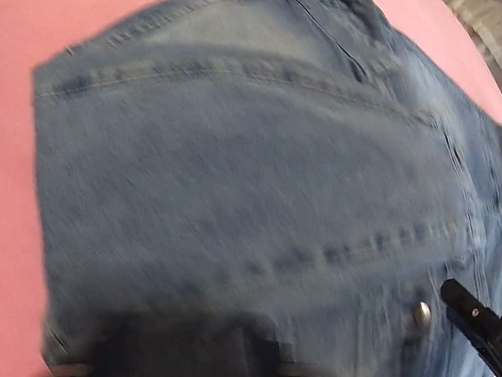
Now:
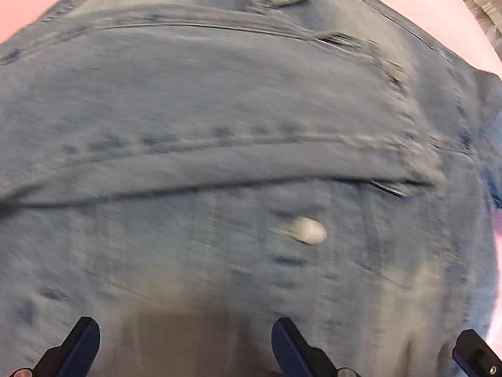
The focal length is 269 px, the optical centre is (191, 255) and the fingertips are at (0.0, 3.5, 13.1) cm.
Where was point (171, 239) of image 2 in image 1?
[337, 344]
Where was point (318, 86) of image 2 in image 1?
[424, 179]
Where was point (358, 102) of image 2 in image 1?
[445, 190]
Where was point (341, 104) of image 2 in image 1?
[438, 195]
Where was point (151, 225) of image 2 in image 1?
[319, 334]
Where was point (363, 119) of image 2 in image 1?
[449, 206]
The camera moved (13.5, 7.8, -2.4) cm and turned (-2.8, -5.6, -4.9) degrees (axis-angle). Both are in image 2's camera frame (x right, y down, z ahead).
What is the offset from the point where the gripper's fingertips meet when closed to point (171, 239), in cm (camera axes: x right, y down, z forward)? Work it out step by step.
In image 1: (337, 344)
Lens distortion: too large to triangulate
Depth by eye ≈ 18.7 cm
Right of the camera = (x - centre x) × depth / focal length = (171 - 191) × 18.7 / 269 = -1.4 cm
Down from the camera = (y - centre y) × depth / focal length = (239 - 255) × 18.7 / 269 = -1.1 cm
From the fingertips = (right, down, depth) - fingertips = (-1.4, -1.1, 18.7) - (0.0, 3.5, 13.1) = (-1.4, -4.6, 5.6) cm
Between the fingers? no
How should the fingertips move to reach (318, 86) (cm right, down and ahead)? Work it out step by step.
In image 1: (424, 179)
Lens distortion: too large to triangulate
Depth by eye ≈ 16.5 cm
Right of the camera ≈ 10.1 cm
Down from the camera ≈ -13.5 cm
From the fingertips = (right, down, depth) - fingertips = (10.1, -13.5, 16.5) - (0.0, 3.5, 13.1) = (10.1, -17.0, 3.4) cm
Between the fingers? no
